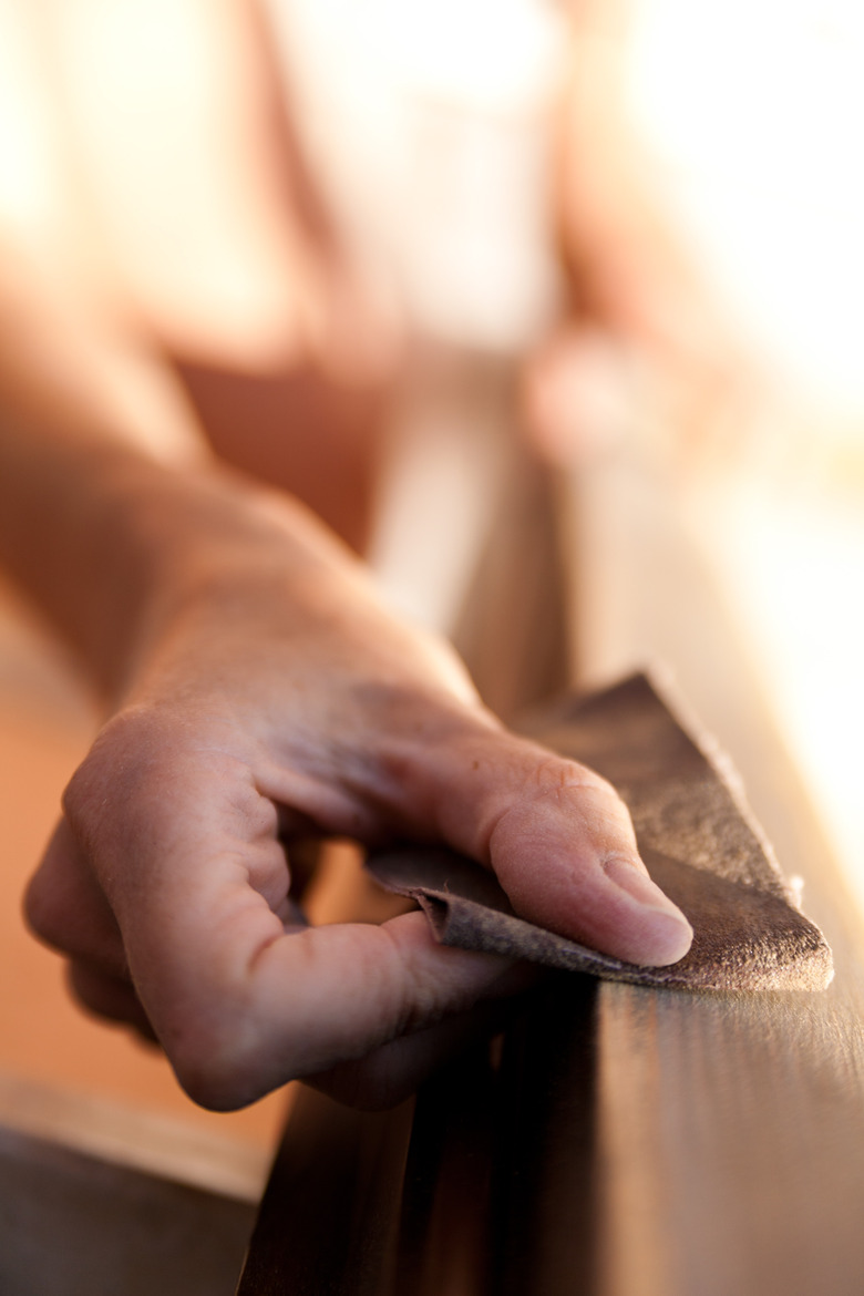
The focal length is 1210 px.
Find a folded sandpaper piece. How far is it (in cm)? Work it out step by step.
Position in the image: (670, 846)
Edges: (374, 854), (794, 893)
Span in the image = √((794 - 374)² + (893 - 854)²) = 422 px
Physical span ≈ 8.0 cm
Distance = focal length × physical span / span in the image = 1210 × 8.0 / 422 = 22.9 cm
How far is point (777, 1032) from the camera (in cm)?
19.7
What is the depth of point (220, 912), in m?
0.20
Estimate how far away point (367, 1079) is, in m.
0.21
